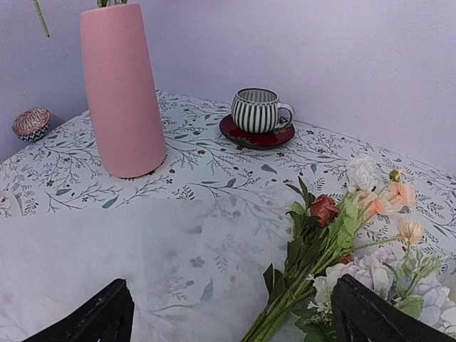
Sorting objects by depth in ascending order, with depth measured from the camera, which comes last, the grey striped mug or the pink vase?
The grey striped mug.
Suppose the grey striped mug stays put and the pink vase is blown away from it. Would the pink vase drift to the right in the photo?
No.
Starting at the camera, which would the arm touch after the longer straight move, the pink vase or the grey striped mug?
The grey striped mug.
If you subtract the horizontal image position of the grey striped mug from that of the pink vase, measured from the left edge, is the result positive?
No.
